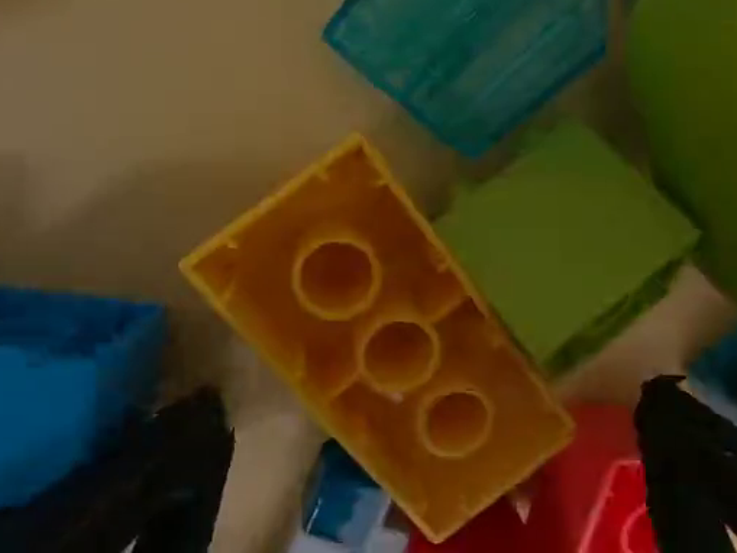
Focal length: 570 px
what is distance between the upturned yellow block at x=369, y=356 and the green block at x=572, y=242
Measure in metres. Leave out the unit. 0.038
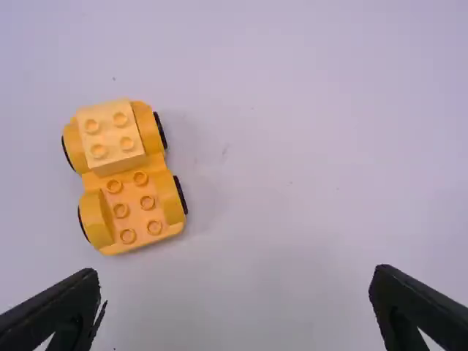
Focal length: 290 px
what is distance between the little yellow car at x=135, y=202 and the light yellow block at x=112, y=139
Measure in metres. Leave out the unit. 0.039
